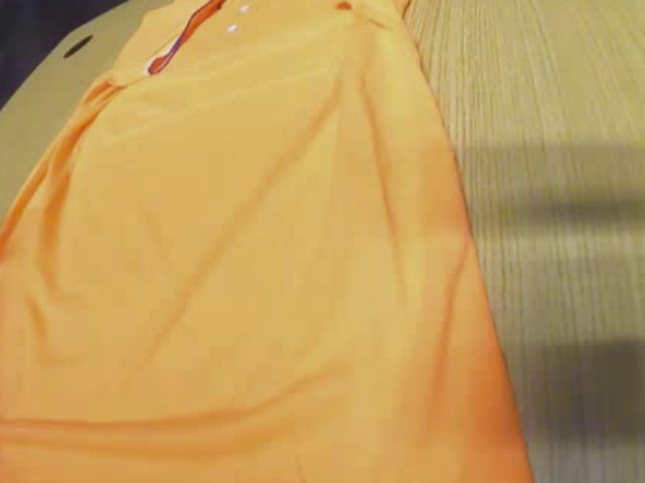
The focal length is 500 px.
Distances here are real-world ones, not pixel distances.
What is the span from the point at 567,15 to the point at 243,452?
31.0 centimetres

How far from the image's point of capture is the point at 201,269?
0.215 meters

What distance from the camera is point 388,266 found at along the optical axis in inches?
7.01

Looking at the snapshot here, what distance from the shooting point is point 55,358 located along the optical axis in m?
0.227

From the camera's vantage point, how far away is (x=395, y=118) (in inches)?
8.77

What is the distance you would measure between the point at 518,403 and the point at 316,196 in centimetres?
12.8

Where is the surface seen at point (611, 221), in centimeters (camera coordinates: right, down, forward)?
(10.4, -1.2, 15.5)

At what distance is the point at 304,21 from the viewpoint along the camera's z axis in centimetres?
32.9

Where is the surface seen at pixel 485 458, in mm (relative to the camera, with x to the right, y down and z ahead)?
(48, 75, 129)

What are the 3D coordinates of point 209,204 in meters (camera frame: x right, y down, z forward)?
(-0.057, -0.022, 0.238)

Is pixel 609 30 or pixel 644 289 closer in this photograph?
pixel 644 289

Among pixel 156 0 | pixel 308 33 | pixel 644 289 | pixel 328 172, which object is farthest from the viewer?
pixel 156 0

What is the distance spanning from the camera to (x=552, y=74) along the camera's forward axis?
21.1 centimetres

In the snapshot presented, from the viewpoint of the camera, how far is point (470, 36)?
0.825 feet

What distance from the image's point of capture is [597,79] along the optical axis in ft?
0.655

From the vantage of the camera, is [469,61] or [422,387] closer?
[422,387]

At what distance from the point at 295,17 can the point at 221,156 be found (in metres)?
0.168

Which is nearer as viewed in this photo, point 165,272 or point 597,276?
point 597,276

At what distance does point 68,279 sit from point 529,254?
0.793ft

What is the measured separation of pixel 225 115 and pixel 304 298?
0.507 ft

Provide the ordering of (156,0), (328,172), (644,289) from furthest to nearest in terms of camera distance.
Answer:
(156,0) > (328,172) > (644,289)

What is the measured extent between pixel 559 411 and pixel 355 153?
0.493ft

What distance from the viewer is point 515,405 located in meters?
0.134
